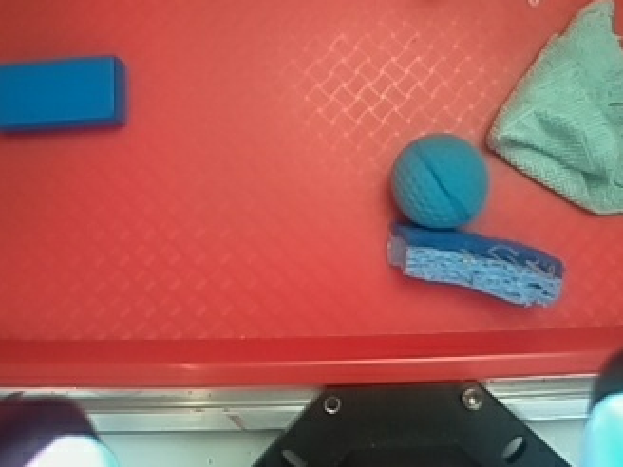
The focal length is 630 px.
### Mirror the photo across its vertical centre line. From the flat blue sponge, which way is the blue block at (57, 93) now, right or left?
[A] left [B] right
[B]

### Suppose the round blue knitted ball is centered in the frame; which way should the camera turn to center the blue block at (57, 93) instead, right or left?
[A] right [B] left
[B]

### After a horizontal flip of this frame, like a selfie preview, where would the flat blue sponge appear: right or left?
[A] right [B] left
[B]

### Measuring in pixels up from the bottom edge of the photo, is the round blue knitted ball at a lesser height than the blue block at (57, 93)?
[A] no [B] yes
[B]

